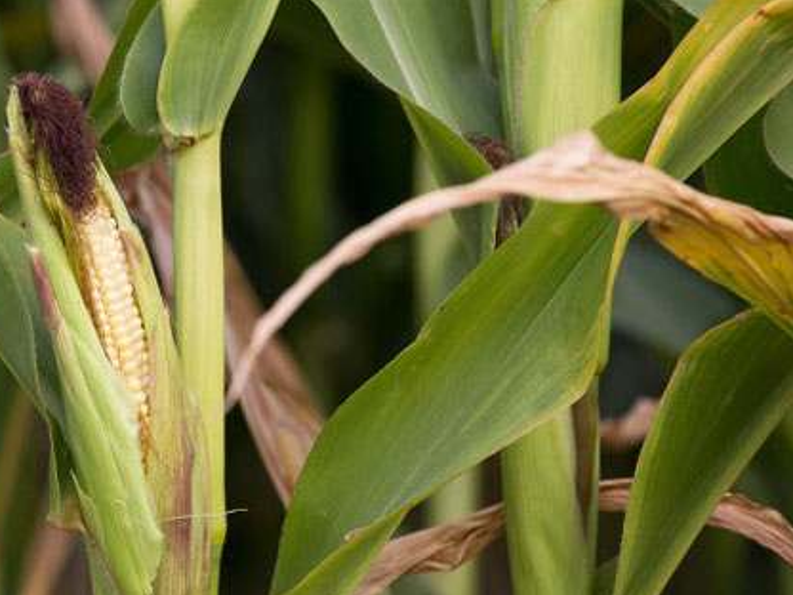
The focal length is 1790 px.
1. How distant is the spot at pixel (488, 319) from the corn cob at pixel (88, 231)?
0.160 meters
2. What's the depth of the corn cob at pixel (88, 231) in this frame?
0.700 meters
3. How far away from the viewer does the spot at pixel (82, 395) sit?
0.690 meters
4. distance camera the spot at pixel (689, 229)
0.644 meters
5. How far from the camera would you say the spot at pixel (488, 319) is?
0.702 meters
6. Judging from the image, how far is the spot at pixel (82, 395) from the spot at pixel (689, 229)?
0.234 meters
